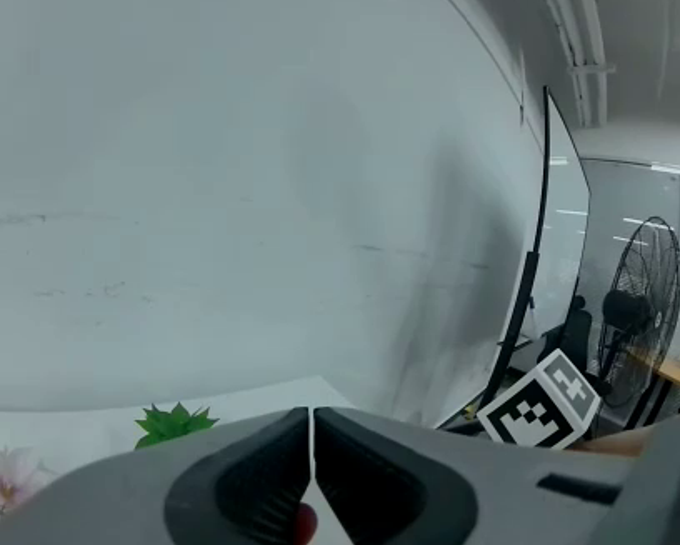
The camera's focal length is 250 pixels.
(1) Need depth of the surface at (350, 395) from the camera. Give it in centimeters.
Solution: 74.2 centimeters
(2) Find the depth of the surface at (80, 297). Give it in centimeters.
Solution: 27.8 centimeters
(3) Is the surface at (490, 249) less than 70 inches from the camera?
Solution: yes
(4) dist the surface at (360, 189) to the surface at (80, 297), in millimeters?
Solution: 611 millimeters
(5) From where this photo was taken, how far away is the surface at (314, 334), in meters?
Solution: 0.596 meters
